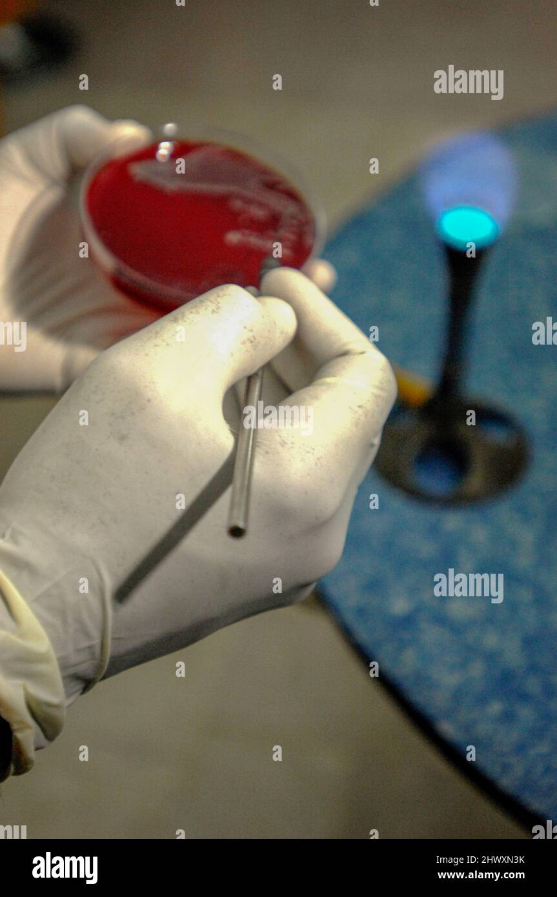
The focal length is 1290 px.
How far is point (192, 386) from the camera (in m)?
0.447
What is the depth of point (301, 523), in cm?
44.9
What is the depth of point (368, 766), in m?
0.623
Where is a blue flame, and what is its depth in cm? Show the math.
Position in the image: (470, 188)
Edge pixels: (465, 248), (474, 133)
Apparent size = sqrt((474 - 465)**2 + (248 - 133)**2) = 115 px
Real size ~ 5.6 cm
Depth = focal length * real size / apparent size = 1290 * 5.6 / 115 = 62.8 cm
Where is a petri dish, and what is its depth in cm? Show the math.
Position in the image: (195, 214)
Edge pixels: (82, 220), (322, 209)
Apparent size = sqrt((322 - 82)**2 + (220 - 209)**2) = 240 px
Real size ~ 9.4 cm
Depth = focal length * real size / apparent size = 1290 * 9.4 / 240 = 50.5 cm
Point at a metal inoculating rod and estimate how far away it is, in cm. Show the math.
Position in the image: (246, 444)
Edge pixels: (236, 538), (268, 255)
Apparent size = sqrt((268 - 236)**2 + (538 - 255)**2) = 285 px
Real size ~ 8.8 cm
Depth = focal length * real size / apparent size = 1290 * 8.8 / 285 = 39.8 cm
